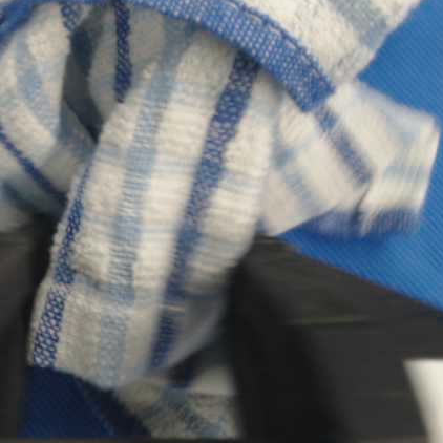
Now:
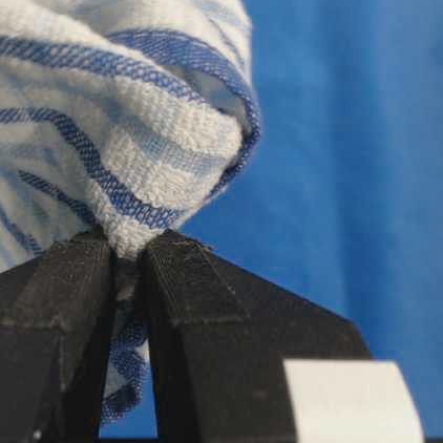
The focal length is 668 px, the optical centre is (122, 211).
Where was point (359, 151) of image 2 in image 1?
out of view
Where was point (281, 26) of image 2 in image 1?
out of view
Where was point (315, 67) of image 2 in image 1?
out of view
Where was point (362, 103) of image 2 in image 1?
out of view
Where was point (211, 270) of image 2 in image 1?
on the gripper
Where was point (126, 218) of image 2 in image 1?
moved
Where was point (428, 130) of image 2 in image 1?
out of view
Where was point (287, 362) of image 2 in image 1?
on the gripper
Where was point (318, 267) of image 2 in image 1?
out of view
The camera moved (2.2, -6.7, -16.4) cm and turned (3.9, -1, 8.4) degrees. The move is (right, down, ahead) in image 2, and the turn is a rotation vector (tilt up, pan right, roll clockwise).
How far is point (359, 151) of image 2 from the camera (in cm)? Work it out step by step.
In image 1: out of view, so can't triangulate
Estimated depth ≈ 36.9 cm
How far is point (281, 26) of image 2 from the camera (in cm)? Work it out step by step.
In image 1: out of view, so can't triangulate
Estimated depth ≈ 38.7 cm
